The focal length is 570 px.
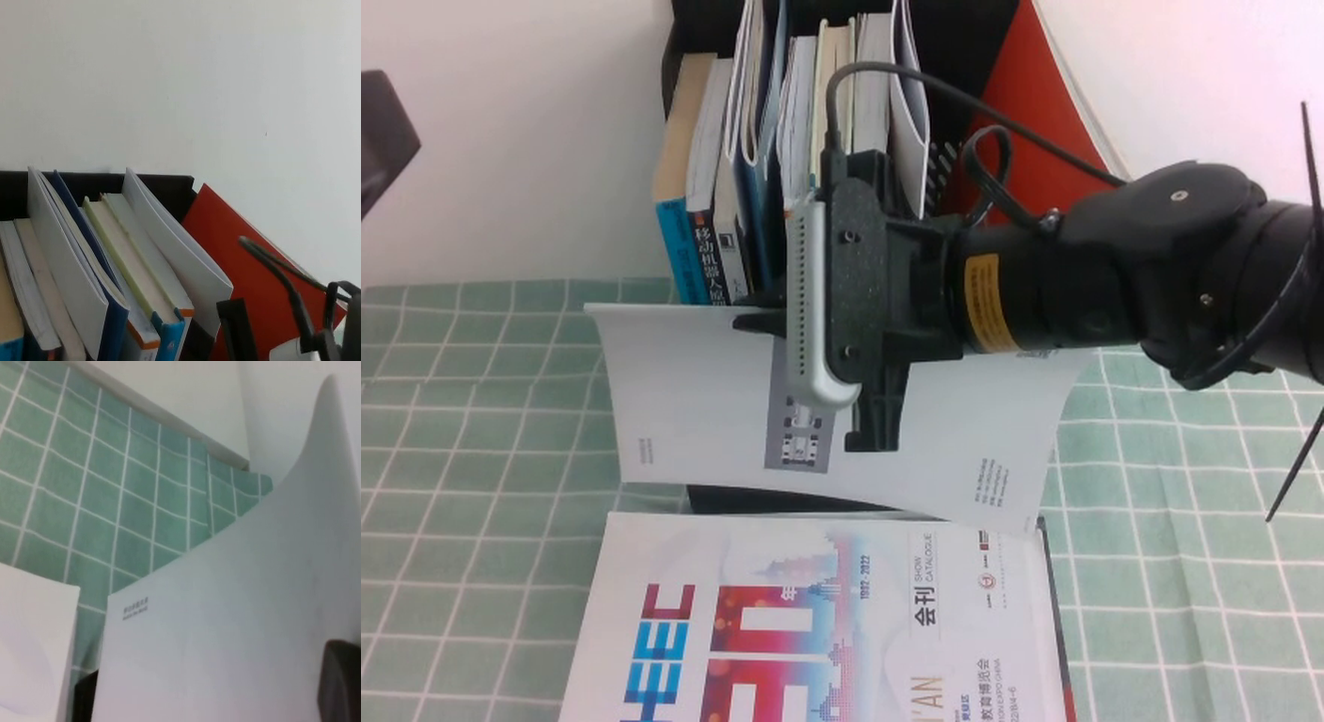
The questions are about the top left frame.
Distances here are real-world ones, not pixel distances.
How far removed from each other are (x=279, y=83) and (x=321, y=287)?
0.250 metres

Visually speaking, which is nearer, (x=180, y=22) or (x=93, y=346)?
(x=93, y=346)

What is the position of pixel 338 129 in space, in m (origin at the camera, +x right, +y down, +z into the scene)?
(0.186, -0.060, 0.678)

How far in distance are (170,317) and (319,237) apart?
41.8 cm

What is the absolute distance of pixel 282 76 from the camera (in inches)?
23.93

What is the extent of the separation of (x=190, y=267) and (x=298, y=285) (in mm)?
94

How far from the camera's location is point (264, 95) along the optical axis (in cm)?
61.1

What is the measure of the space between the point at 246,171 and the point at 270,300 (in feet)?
0.653

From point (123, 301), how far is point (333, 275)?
1.710ft

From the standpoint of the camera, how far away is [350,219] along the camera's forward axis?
2.517 feet

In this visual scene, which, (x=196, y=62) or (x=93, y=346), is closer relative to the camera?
(x=93, y=346)

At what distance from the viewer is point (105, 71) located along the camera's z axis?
1.720 ft

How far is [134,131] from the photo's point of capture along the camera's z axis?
22.30 inches

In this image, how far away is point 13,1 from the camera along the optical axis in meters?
0.466

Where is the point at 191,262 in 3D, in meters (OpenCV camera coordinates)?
(0.008, 0.063, 0.432)

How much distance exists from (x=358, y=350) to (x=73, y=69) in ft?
1.460

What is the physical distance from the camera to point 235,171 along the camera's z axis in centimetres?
64.5

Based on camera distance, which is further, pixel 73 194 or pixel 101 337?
pixel 73 194

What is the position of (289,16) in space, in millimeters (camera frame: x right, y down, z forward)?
(109, -164, 577)

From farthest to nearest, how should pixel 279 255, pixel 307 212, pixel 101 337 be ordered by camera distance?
pixel 307 212 > pixel 279 255 > pixel 101 337

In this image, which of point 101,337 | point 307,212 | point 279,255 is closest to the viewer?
point 101,337

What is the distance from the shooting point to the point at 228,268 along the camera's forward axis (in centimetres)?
53.3

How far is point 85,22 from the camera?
1.625ft
